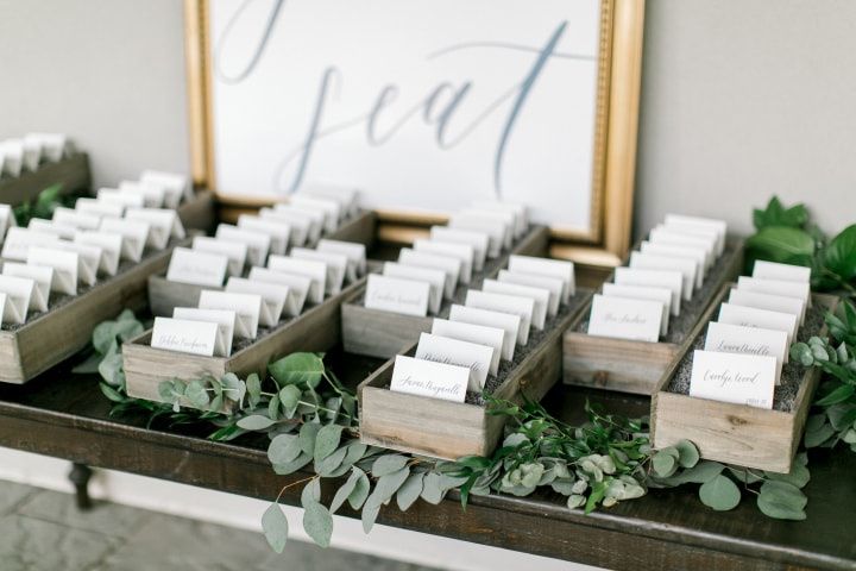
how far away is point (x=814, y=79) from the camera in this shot It's about 214.9 centimeters away.
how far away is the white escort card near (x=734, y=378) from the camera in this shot It's about 169.2 centimeters away.
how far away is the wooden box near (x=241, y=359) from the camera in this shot It's about 186.2 centimeters away.
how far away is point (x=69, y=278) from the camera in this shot It's about 206.6 centimeters away.
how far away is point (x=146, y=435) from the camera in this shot It's about 184.6 centimeters away.
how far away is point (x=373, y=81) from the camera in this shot It's about 239.5 centimeters away.
